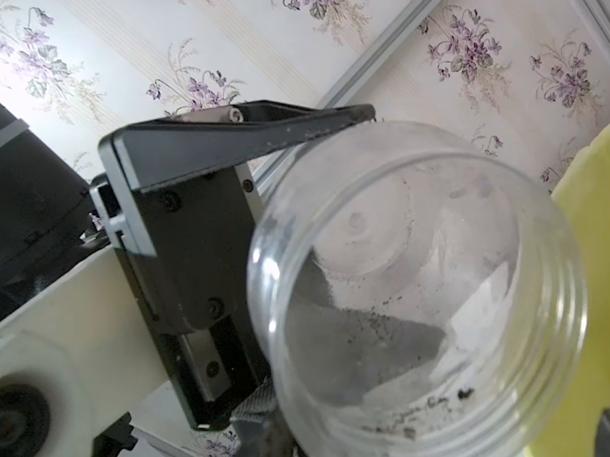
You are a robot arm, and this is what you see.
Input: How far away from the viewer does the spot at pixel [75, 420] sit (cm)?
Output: Approximately 14.0 cm.
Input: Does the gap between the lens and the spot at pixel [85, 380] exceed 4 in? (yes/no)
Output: yes
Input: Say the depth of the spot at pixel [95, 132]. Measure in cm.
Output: About 72.7 cm.
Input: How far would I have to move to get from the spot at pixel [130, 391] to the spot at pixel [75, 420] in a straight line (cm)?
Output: Roughly 3.1 cm.
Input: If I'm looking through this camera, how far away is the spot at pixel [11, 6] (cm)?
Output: The depth is 66.9 cm.
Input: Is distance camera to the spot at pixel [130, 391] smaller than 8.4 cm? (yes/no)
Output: no
